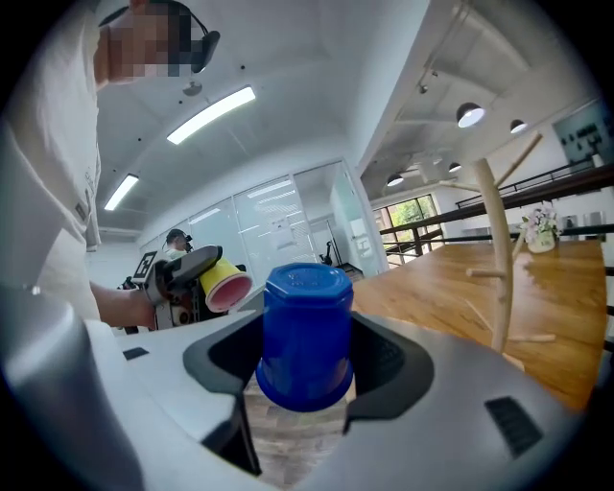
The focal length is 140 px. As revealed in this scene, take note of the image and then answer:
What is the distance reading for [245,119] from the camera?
1.932m

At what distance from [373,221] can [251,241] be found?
202.5cm

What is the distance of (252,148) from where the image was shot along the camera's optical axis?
7.813 ft

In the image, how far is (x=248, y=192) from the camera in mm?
2363

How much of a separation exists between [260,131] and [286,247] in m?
2.293

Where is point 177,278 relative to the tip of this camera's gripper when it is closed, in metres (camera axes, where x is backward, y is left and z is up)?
(-0.045, 0.172, 0.000)

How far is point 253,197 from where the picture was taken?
2355 millimetres

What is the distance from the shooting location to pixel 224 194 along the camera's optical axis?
7.873 feet

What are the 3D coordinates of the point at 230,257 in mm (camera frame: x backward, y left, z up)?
(-2337, 1370, -313)

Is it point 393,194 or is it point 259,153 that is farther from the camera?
point 393,194

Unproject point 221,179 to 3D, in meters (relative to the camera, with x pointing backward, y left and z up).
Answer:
(-2.414, 1.689, 1.149)

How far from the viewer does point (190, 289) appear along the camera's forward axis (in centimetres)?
17.9

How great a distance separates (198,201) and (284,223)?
1904 mm

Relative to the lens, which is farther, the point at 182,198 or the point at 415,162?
the point at 415,162

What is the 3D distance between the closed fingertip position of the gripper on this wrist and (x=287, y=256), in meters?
2.211

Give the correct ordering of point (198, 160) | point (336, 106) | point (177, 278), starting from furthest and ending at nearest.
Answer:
1. point (198, 160)
2. point (336, 106)
3. point (177, 278)

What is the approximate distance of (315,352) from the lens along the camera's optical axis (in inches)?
2.55

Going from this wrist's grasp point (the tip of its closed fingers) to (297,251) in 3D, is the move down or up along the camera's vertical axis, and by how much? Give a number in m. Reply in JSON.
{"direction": "down", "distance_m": 0.139}

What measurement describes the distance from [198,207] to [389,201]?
6.019m

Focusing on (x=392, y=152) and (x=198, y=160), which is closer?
(x=198, y=160)

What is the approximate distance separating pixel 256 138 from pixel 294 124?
0.785 meters

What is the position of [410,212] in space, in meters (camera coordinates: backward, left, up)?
(-5.580, -4.458, 1.201)

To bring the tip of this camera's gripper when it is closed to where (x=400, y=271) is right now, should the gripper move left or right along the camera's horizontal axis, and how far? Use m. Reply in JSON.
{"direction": "right", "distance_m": 0.564}

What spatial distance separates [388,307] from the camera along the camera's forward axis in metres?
0.491

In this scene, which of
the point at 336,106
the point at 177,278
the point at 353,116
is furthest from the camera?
the point at 336,106

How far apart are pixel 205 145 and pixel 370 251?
357.4 cm

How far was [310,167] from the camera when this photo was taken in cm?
231.3
